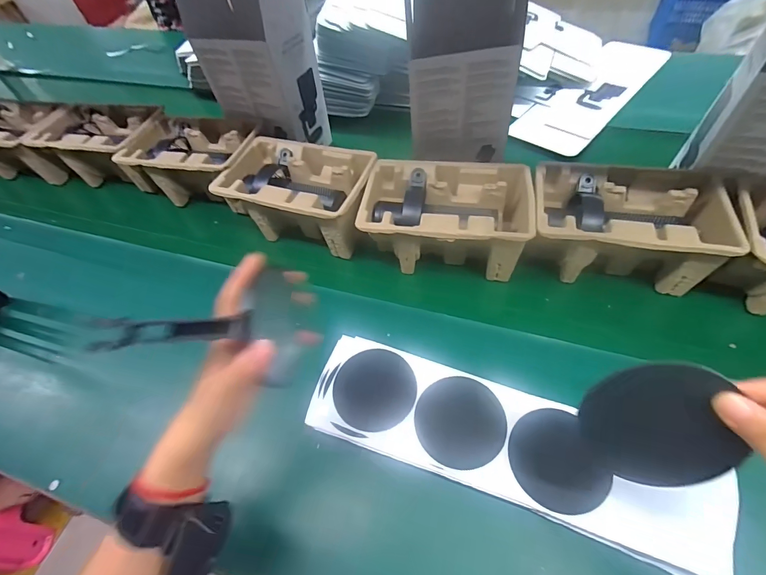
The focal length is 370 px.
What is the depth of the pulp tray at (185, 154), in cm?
68.5
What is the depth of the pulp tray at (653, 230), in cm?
50.7
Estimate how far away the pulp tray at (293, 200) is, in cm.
60.6
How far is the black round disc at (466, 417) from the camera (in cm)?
39.9
